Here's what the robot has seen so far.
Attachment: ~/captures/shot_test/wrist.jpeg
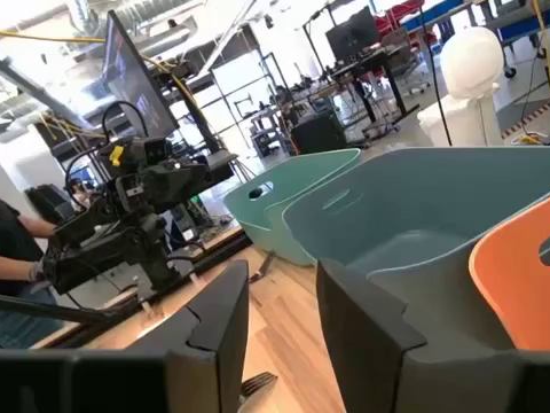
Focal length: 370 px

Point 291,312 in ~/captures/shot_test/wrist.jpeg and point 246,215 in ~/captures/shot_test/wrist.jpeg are 30.4 cm apart.
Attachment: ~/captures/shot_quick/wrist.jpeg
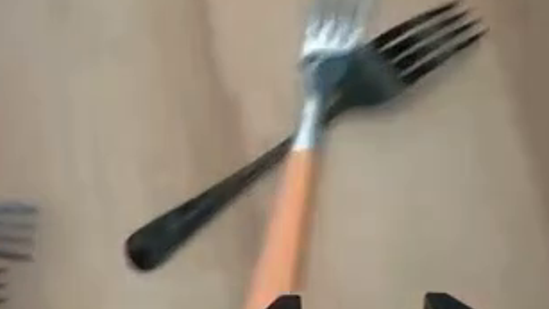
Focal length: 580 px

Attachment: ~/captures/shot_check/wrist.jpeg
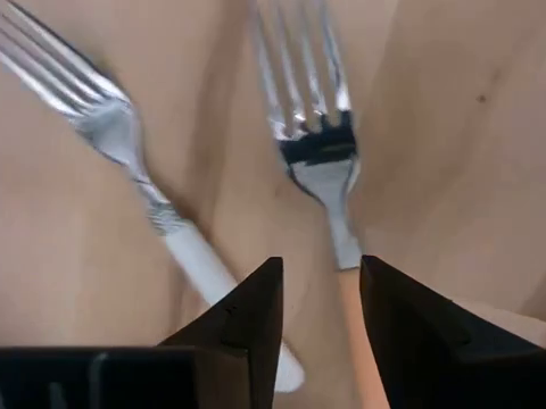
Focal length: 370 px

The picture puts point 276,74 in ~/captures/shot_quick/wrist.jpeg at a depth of 24.9 cm.
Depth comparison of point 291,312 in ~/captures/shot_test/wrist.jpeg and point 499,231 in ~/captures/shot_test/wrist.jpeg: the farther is point 291,312 in ~/captures/shot_test/wrist.jpeg.
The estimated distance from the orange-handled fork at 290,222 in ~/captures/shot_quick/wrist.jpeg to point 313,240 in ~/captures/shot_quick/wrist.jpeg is 1.2 cm.
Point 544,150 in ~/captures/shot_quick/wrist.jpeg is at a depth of 21.5 cm.
